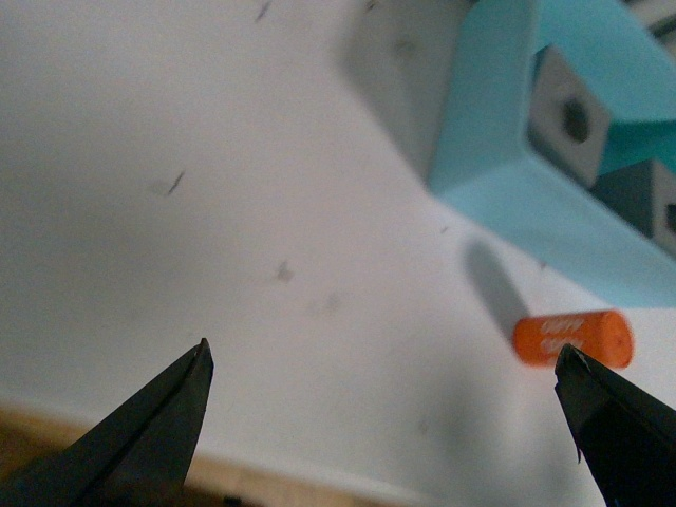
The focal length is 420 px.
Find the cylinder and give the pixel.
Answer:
(570,338)

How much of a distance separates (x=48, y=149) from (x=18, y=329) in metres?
0.096

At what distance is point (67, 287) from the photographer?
0.215m

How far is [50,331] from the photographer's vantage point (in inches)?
8.16

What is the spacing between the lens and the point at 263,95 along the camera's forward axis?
0.298 metres

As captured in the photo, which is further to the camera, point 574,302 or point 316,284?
point 574,302

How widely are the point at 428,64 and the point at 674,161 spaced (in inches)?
12.97

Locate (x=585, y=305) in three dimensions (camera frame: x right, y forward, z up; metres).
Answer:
(0.260, 0.440, -0.048)

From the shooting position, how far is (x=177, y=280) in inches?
9.57

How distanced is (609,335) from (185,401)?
1.064ft

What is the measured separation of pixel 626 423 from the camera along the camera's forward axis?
0.078 metres

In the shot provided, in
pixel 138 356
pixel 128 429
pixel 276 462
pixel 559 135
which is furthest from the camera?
pixel 559 135

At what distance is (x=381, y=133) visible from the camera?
1.135 ft

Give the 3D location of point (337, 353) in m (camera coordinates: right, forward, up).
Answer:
(0.000, 0.285, -0.063)

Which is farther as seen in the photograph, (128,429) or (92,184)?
(92,184)

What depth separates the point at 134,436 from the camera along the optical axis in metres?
0.069

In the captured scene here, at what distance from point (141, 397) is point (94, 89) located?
0.233 metres

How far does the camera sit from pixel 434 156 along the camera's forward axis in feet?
1.190
